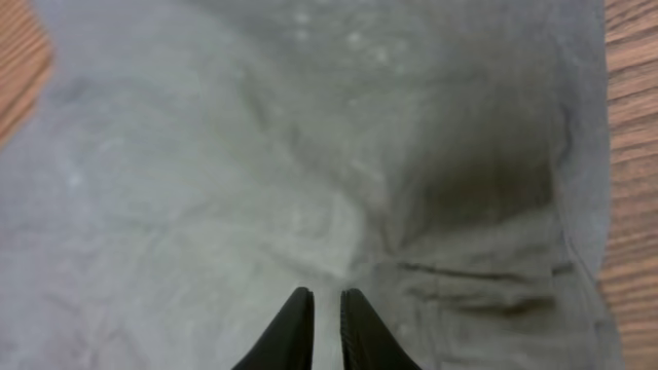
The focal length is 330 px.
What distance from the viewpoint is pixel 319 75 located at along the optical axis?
0.153 m

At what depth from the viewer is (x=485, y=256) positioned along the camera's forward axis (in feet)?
0.465

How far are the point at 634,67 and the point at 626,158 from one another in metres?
0.032

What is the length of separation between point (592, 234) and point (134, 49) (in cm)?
23.8

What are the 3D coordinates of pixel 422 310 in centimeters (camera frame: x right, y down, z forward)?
(4.5, 5.9, 15.5)

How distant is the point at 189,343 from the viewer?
0.208 meters

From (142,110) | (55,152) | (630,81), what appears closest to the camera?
(630,81)

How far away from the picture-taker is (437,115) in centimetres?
13.9

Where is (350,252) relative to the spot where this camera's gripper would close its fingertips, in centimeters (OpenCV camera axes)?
(1.2, -0.2, 6.7)

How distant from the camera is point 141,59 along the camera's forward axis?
0.607ft

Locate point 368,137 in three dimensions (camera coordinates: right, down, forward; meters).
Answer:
(0.019, -0.021, 0.150)

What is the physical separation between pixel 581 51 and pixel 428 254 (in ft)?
0.318

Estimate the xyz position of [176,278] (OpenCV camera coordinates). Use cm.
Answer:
(-9.1, 5.8, 20.3)

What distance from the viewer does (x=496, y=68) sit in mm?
129

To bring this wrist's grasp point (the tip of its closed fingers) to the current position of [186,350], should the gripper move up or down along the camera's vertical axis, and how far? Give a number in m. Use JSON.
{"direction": "down", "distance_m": 0.071}

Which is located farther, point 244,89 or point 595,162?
point 244,89

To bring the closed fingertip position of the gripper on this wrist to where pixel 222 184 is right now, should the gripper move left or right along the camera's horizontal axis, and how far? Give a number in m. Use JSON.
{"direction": "left", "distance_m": 0.056}

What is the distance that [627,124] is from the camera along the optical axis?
0.389 feet

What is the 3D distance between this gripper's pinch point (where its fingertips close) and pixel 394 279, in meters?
0.070

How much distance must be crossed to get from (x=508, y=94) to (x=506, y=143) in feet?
0.063

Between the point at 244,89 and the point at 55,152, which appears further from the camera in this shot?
the point at 55,152

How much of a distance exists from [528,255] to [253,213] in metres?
0.129

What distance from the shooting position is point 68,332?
9.74 inches

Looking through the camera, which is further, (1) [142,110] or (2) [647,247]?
(1) [142,110]

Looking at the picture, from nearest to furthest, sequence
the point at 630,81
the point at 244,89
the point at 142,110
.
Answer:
1. the point at 630,81
2. the point at 244,89
3. the point at 142,110

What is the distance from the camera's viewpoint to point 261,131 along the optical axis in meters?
0.167
